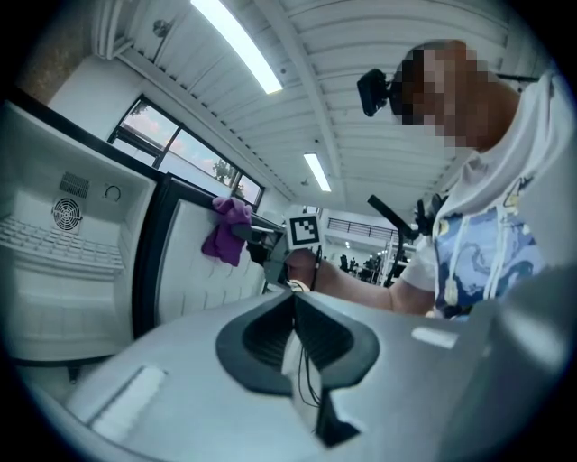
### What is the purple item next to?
The purple item is next to the open door of the white fridge-like cabinet.

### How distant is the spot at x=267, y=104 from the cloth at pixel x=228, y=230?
Approximately 2.05 metres.

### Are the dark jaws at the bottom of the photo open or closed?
They look closed at the tips.

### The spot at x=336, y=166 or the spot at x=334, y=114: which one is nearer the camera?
The spot at x=334, y=114.

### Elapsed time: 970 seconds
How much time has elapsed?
The elapsed time is 970 seconds.

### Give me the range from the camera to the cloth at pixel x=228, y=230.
Approximately 0.28 metres.

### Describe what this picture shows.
A fisheye view from a gripper shows an open, empty white fridge or freezer on the left, a purple item near its door, and a person in a white top with a blue patterned front on the right, under a white ceiling with strip lights.

